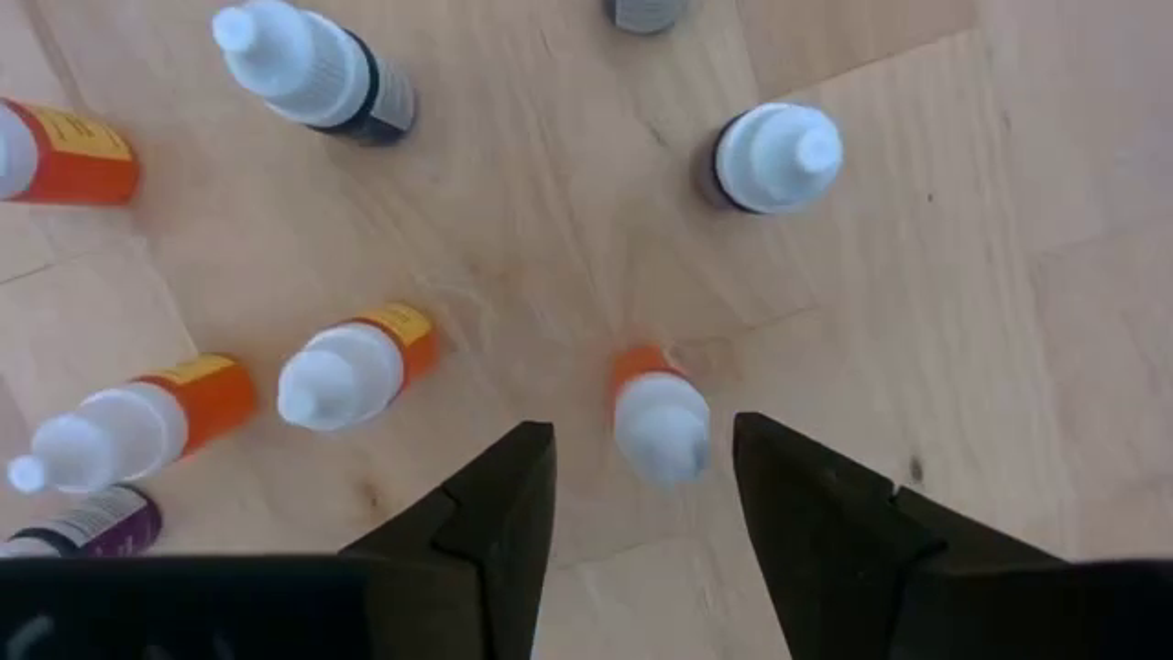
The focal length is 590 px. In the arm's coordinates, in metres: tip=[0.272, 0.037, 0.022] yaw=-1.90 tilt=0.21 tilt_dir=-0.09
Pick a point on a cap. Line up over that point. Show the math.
Cap: pixel (779, 147)
Going straight down, the gripper lands at: (648, 433)
Gap right in the image ≈ 0.017 m
Gap up in the image ≈ 0.049 m
Image right, in the arm's axes = (cos(yaw), sin(yaw)) = (cos(-1.90), sin(-1.90)) = (-0.323, -0.946)
Image up, in the arm's axes = (-sin(yaw), cos(yaw)) = (0.946, -0.323)
Move = gap right × image right + gap up × image up = 0.017 × (-0.323, -0.946) + 0.049 × (0.946, -0.323) = (0.041, -0.032) m
Target = tip + move = (0.272, 0.037) + (0.041, -0.032) = (0.313, 0.005) m
Distance to move = √(0.041² + (-0.032)²) = 0.052 m
Already lined up (within 0.02 m)? 0.052 ≥ 0.02, so no
